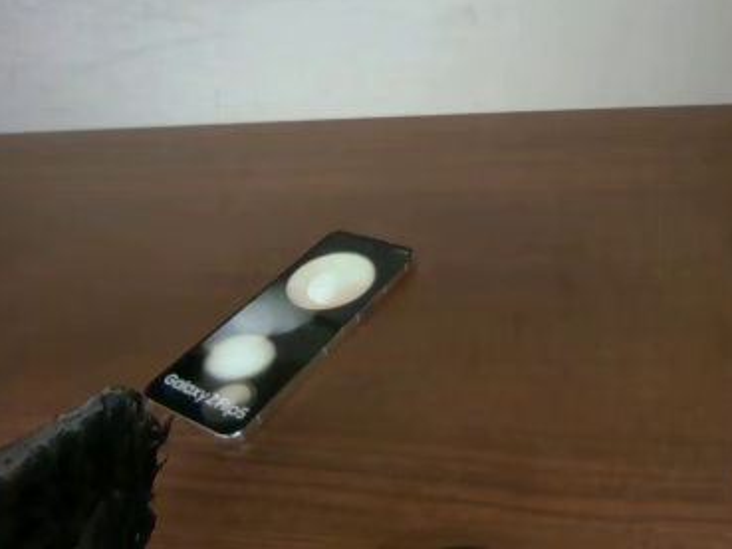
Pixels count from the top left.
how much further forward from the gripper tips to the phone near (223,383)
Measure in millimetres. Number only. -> 191
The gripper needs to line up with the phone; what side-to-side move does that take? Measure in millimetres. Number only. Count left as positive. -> +127
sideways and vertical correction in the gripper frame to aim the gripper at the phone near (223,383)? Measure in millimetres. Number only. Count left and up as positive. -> [+127, -161]
